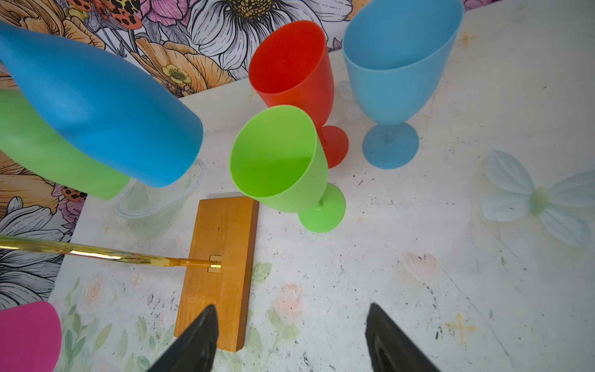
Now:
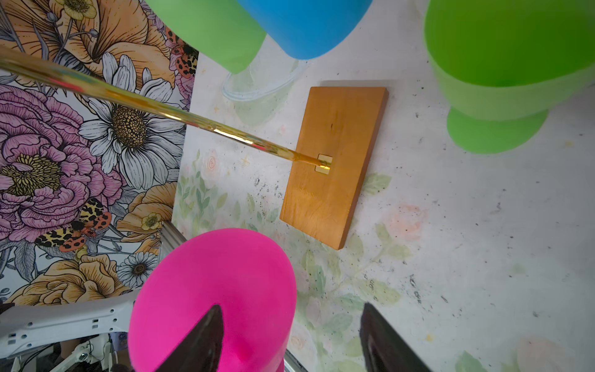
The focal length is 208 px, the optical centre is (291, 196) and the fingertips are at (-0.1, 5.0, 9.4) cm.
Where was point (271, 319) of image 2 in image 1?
out of view
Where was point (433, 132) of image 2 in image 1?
[291, 222]
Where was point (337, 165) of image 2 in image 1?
[226, 262]
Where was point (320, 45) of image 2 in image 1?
[169, 173]
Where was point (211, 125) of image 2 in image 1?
[66, 247]
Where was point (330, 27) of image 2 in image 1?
[172, 160]
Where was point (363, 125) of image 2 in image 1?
[243, 224]
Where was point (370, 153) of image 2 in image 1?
[252, 246]
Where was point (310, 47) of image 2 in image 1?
[158, 178]
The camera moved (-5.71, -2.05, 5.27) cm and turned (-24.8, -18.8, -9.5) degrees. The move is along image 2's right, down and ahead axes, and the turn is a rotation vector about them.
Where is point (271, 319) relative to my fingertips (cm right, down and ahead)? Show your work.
Match in image 1: out of view, so can't triangulate
Depth ≈ 12.3 cm
Right of the camera ≈ -1.2 cm
Down from the camera ≈ 6.7 cm
From the fingertips = (right, down, depth) - fingertips = (-1.2, 6.7, 12.3) - (-0.1, 5.0, 9.4) = (-1.1, 1.7, 2.9) cm
Would closing now pinch that exact spot? no
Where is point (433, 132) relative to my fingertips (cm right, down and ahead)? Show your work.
Match in image 1: (291, 222)
Lens distortion: small
Without the rotation = (291, 222) rotated by (24.8, 18.8, 9.5) degrees = (367, 134)
Parallax in x = 367 - 433 = -66 px
Pixels from centre = 367 - 291 = 76 px
Depth = (focal length × move right - pixels from centre × move ahead) / parallax = (208 × (-5.71) - 76 × 5.27) / (-66) = (-1187.68 - 400.52) / (-66) = -1588.2 / (-66) = 24.1 cm
Right of the camera ≈ 16.4 cm
Down from the camera ≈ -7.0 cm
From the fingertips = (right, down, depth) - fingertips = (16.4, -7.0, 24.1) - (-0.1, 5.0, 9.4) = (16.5, -12.0, 14.7) cm
Would closing now pinch that exact spot? no
